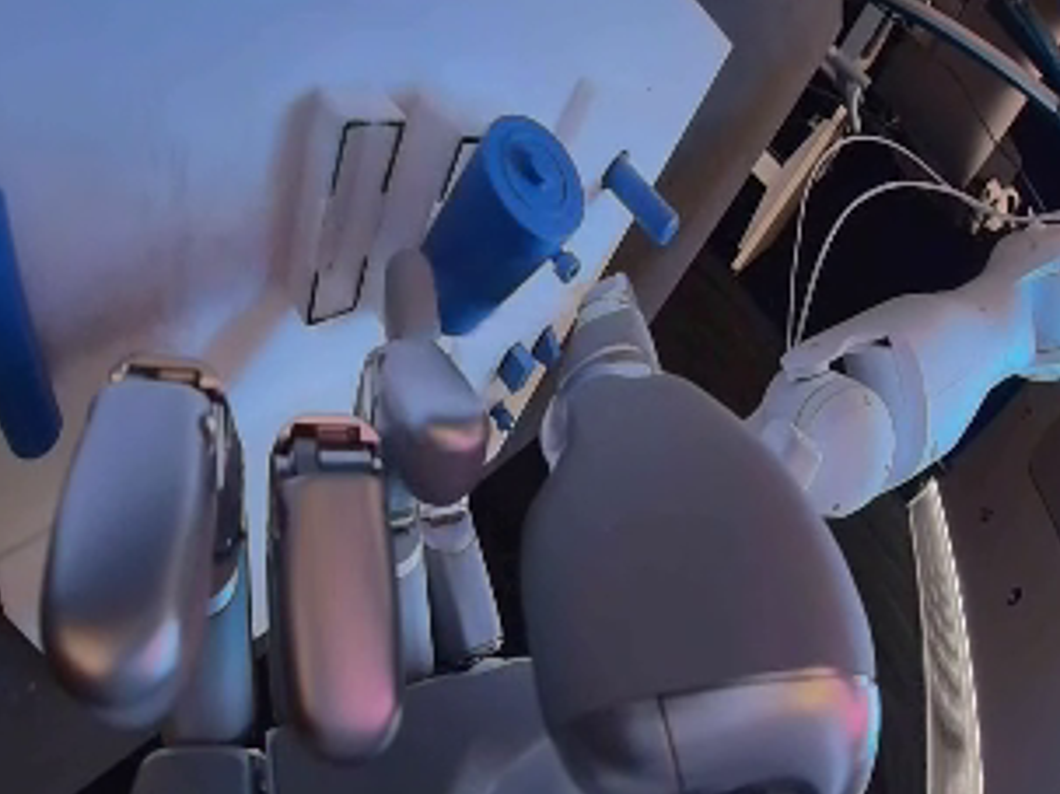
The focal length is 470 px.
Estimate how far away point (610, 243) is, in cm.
32.9
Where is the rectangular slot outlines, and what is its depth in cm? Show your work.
Location: (358, 218)
Edges: (328, 319), (376, 119)
Size in the image = sqrt((376 - 328)^2 + (319 - 119)^2) = 206 px
True size: about 5.4 cm
Depth = focal length * true size / size in the image = 470 * 5.4 / 206 = 12.3 cm
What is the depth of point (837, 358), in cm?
31.8
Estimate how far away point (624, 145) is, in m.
0.24
